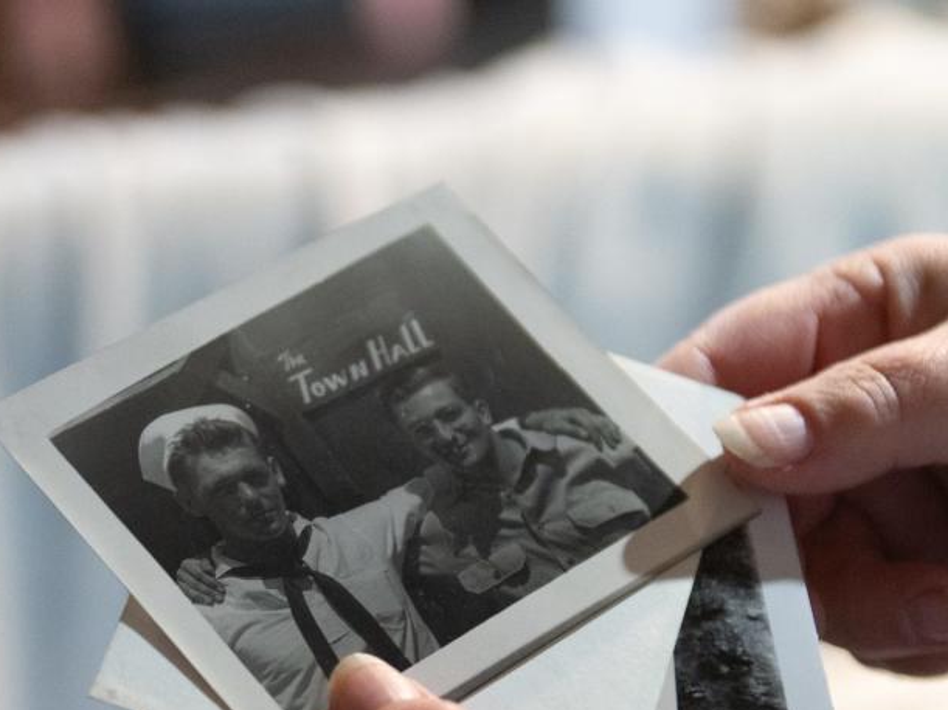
the black and white photograph near (368, 470) observed depth	40.8 cm
depth to the spot at pixel (708, 678)	39.8 cm
lens-to-spot at pixel (778, 670) distance	40.2 cm
the spot at pixel (266, 303) camera depth	42.0 cm
depth of the spot at pixel (472, 352)	42.2 cm
dist the spot at pixel (778, 670) to the black and white photograph near (368, 470)	9.0 cm
d(the spot at pixel (266, 303), the spot at pixel (472, 352))	4.3 cm
